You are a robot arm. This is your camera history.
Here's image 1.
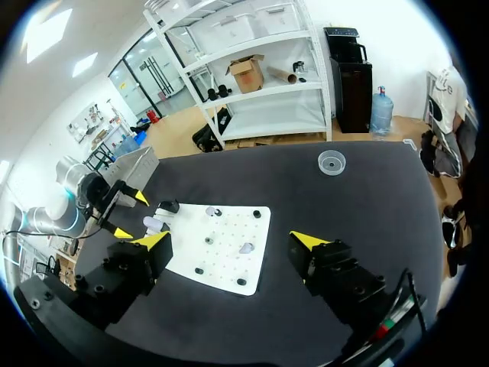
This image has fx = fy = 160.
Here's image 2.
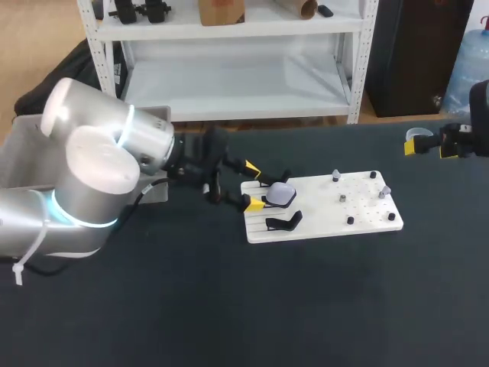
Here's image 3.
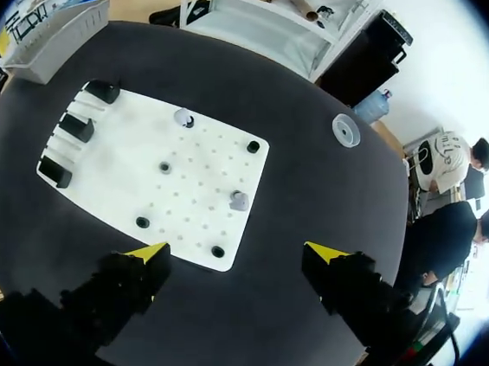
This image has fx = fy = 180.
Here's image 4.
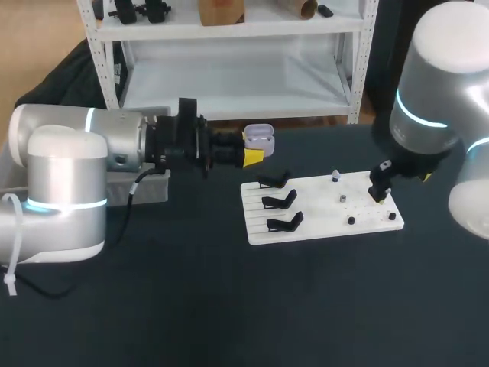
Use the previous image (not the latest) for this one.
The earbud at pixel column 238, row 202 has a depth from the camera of 169 mm.
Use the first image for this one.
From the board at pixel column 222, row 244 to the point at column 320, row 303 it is 196 mm.
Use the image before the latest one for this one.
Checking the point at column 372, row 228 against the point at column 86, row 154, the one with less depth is the point at column 86, row 154.
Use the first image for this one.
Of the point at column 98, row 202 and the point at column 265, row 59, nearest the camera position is the point at column 98, row 202.
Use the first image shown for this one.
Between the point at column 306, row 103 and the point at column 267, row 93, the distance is 717 mm.
